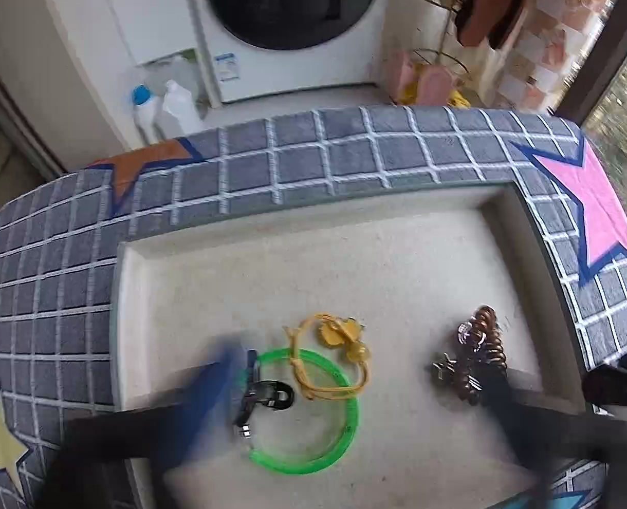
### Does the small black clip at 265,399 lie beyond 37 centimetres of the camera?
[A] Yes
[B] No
[B]

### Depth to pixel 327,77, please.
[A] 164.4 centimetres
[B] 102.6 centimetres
[B]

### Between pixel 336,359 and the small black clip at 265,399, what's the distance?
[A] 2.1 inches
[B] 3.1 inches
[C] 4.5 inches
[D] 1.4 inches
[A]

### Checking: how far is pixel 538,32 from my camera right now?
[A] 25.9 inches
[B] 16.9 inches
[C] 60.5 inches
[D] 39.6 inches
[B]

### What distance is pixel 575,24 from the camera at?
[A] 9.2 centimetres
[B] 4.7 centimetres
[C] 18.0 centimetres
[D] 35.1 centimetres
[D]

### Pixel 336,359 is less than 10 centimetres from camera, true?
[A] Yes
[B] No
[B]

